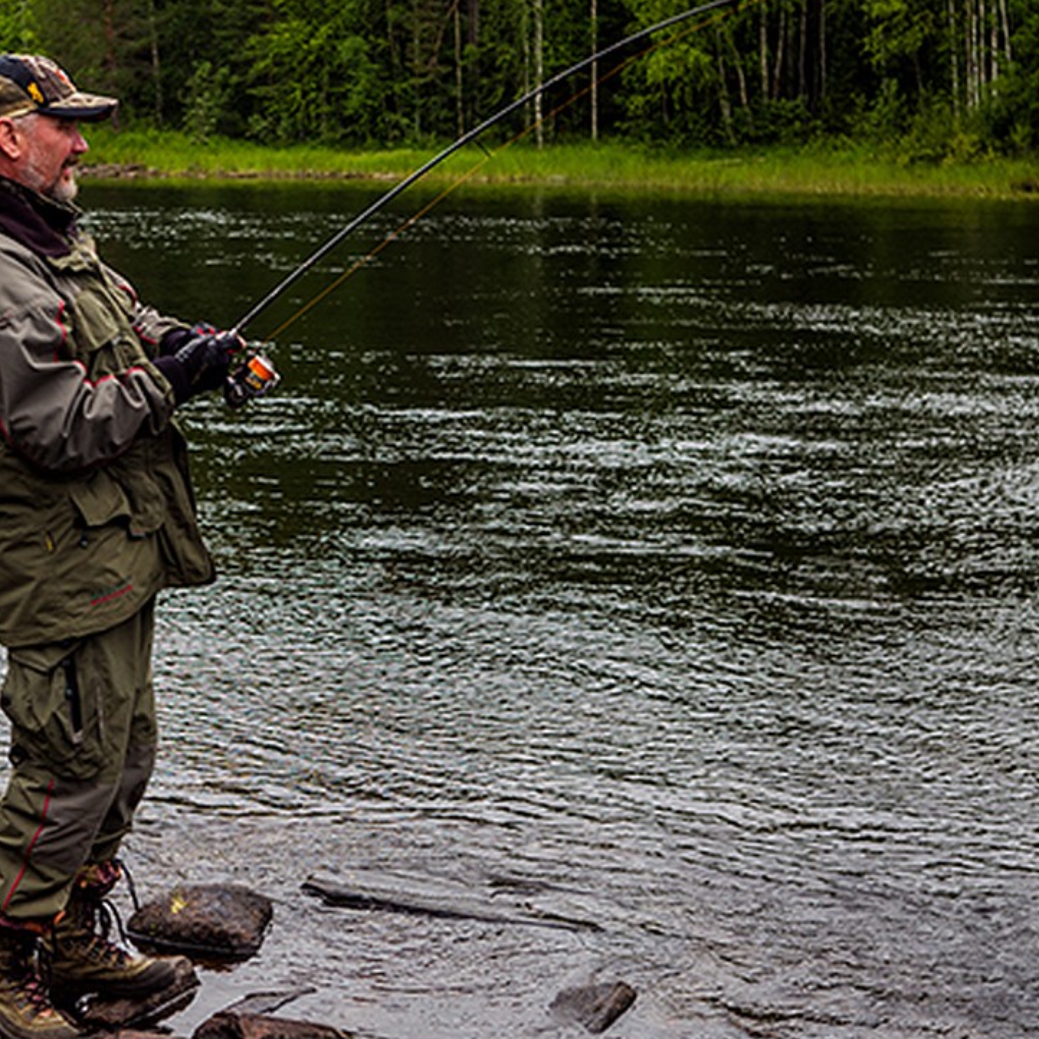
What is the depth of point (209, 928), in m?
5.20
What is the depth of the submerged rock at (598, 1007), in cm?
482.4
